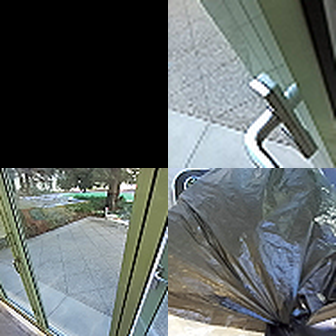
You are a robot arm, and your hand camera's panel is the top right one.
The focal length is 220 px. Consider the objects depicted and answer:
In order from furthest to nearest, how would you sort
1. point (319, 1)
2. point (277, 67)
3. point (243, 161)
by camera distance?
point (243, 161) → point (277, 67) → point (319, 1)

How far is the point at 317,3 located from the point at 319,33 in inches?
1.22

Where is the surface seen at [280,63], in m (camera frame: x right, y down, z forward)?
(0.030, -0.022, 0.234)

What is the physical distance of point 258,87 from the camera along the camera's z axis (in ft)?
0.883

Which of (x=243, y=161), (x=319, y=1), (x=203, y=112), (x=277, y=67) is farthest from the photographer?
(x=203, y=112)

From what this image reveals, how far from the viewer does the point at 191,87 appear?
71.68 inches

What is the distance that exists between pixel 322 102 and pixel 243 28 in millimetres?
134

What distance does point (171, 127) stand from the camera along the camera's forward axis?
1.668 metres

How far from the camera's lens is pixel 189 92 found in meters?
1.797

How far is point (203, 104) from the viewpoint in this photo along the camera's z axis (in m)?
1.659

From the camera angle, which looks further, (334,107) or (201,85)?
(201,85)

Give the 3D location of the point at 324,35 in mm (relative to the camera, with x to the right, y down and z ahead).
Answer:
(68, -45, 208)

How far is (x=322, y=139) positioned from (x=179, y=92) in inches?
64.51

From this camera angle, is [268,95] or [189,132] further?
[189,132]

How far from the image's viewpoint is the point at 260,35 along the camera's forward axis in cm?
22.3

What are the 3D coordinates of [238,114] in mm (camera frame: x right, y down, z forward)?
(-90, 207, 1487)

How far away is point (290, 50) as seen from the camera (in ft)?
0.684

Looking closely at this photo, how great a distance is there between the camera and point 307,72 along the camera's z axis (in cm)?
23.4

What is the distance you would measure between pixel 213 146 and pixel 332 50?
1.315 m

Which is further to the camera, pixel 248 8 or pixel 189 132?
pixel 189 132

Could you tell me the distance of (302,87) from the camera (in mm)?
258

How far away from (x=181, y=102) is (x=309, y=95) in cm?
163.5
